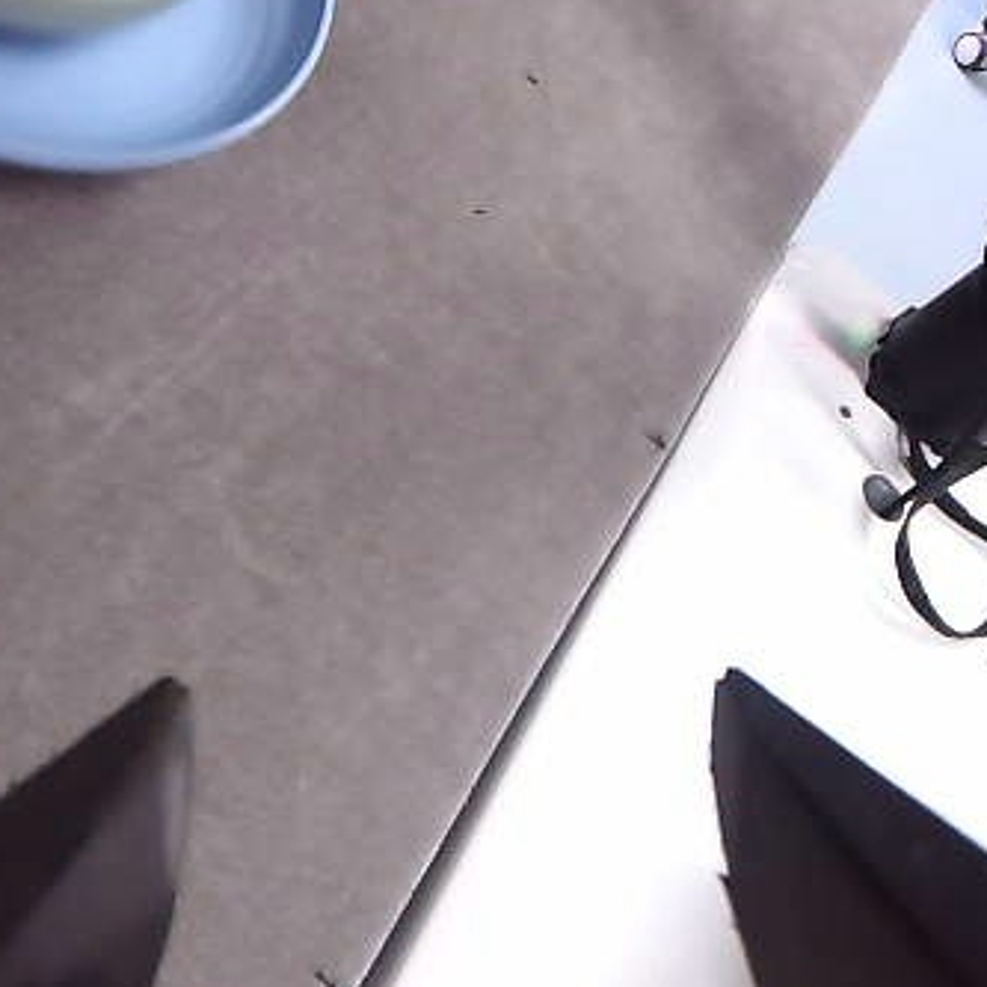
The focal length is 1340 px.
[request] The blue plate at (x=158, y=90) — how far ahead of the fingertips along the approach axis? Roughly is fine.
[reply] That'd be 35 cm.
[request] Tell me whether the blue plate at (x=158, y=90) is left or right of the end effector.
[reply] The answer is left.
